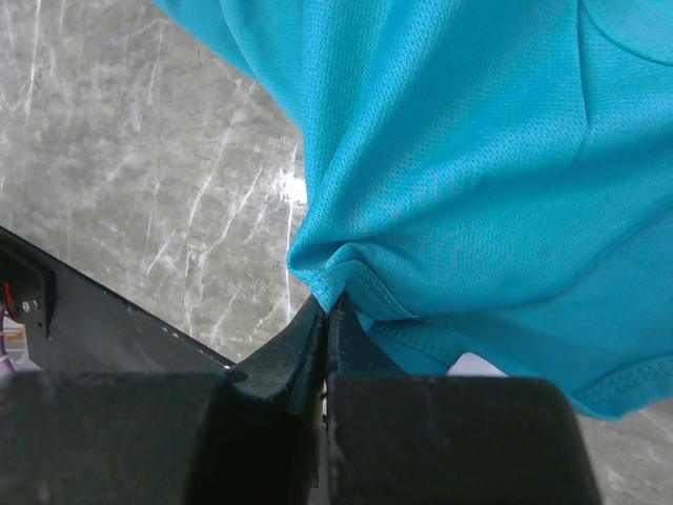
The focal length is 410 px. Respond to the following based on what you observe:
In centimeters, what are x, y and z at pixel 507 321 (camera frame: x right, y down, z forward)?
(6.5, 2.9, 16.6)

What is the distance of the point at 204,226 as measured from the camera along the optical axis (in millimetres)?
262

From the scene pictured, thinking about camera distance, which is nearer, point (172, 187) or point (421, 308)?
point (421, 308)

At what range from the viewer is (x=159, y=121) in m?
0.26

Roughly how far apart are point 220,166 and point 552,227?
0.18 m

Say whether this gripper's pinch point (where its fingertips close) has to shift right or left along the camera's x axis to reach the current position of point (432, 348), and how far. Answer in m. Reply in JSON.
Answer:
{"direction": "right", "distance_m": 0.042}

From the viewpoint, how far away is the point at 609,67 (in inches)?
5.37

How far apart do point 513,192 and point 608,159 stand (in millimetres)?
31

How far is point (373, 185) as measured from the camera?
0.14m

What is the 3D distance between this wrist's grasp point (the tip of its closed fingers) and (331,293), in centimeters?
1.9

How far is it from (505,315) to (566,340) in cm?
2.4

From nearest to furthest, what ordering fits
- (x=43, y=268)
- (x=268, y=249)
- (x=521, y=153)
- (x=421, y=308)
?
(x=521, y=153), (x=421, y=308), (x=268, y=249), (x=43, y=268)

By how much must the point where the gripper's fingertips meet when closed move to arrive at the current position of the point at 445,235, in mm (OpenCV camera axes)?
(42, -24, 1)

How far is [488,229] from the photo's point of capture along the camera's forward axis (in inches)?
5.89

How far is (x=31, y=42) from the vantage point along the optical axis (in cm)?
31.5

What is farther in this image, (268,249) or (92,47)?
(92,47)

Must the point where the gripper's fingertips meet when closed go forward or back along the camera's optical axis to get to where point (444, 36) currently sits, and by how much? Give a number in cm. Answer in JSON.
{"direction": "back", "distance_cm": 2.2}

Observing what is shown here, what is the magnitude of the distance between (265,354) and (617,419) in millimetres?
141

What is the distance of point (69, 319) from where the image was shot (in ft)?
1.22

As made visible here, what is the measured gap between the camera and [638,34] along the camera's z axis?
0.13 meters

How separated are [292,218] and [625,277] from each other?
0.15 metres

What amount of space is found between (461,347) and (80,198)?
312mm

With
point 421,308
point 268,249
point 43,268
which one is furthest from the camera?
point 43,268

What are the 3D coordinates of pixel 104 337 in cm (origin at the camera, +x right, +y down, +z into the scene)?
(-20.4, 7.4, 34.8)

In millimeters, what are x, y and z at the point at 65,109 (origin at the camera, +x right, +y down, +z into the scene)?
(-212, -107, 311)

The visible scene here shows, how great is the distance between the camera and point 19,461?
3.0cm

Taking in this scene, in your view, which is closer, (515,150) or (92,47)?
(515,150)
